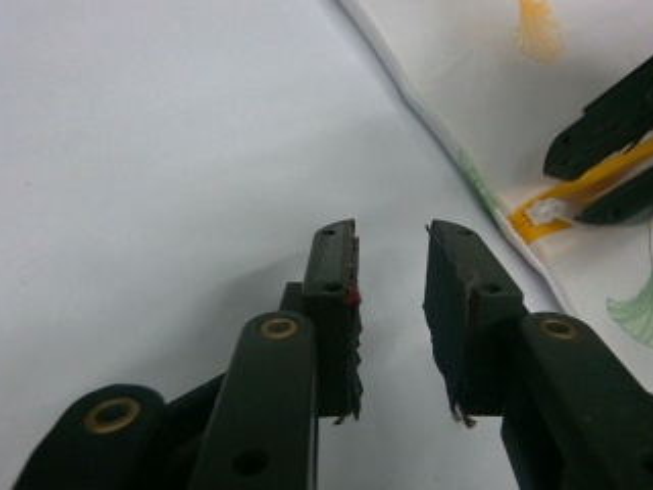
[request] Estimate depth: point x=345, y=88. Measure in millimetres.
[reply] Somewhere near 172mm.
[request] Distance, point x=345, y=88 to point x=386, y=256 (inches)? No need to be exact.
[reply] It's about 3in.
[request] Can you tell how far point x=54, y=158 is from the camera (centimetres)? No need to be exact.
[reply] Estimated at 14cm.
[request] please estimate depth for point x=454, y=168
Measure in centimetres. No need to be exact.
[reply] Close to 16cm.
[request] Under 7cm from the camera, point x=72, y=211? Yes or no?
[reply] No
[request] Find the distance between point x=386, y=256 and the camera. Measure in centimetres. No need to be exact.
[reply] About 14cm.
